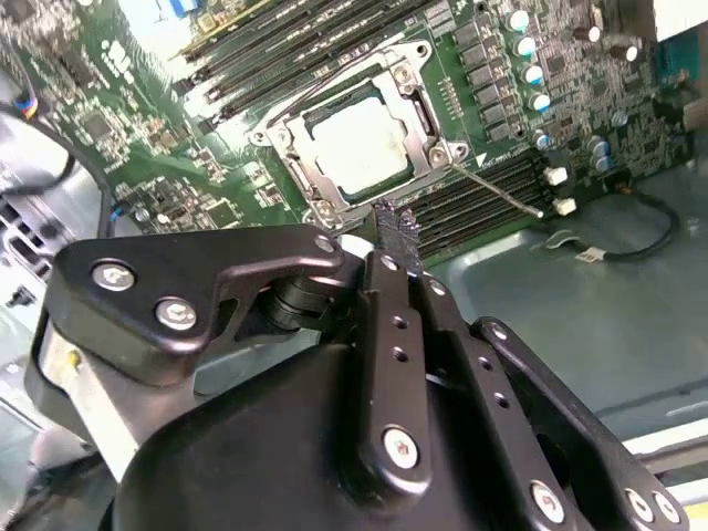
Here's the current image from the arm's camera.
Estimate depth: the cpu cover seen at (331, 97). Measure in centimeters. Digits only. 22.1
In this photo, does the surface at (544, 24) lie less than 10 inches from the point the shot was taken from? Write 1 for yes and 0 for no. 1
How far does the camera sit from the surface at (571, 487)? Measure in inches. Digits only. 3.4
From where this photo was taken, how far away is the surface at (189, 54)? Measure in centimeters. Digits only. 21.1
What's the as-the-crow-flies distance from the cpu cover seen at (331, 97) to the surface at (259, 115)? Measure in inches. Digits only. 1.5
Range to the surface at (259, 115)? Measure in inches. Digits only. 9.0
